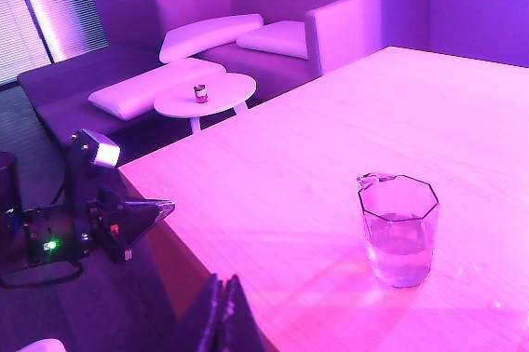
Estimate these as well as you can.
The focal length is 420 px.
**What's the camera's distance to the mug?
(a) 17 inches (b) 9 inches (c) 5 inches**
a

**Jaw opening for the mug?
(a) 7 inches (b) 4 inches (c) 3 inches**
c

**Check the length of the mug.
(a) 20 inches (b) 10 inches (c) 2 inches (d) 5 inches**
d

